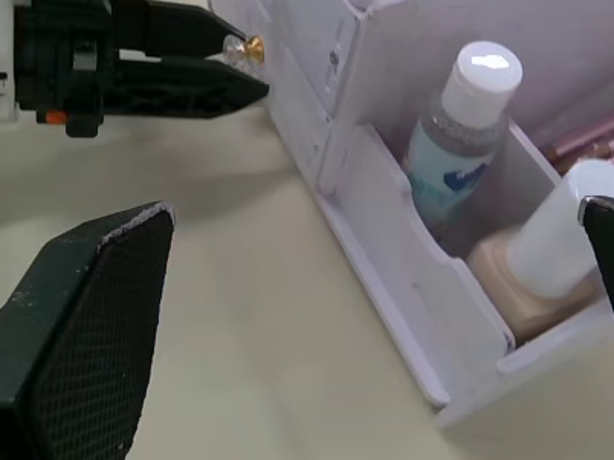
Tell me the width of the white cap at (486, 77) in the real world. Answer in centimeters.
2.1cm.
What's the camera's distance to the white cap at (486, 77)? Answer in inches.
7.8in.
